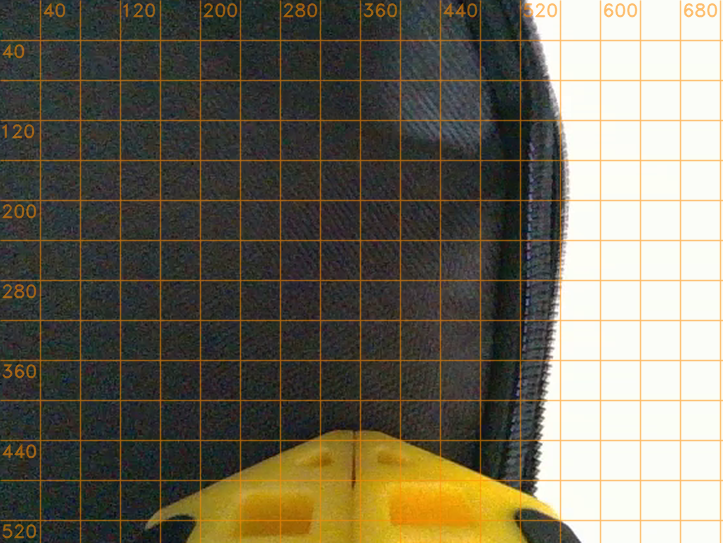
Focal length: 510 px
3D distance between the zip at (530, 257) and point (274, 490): 6.3 centimetres
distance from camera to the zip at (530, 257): 10.0 centimetres
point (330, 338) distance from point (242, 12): 7.7 centimetres
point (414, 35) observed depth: 10.4 centimetres
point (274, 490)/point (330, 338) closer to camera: point (274, 490)
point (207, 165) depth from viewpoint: 11.6 centimetres
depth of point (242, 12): 11.6 centimetres
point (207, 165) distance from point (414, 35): 5.4 centimetres
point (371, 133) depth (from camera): 10.7 centimetres
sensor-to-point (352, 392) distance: 10.8 centimetres
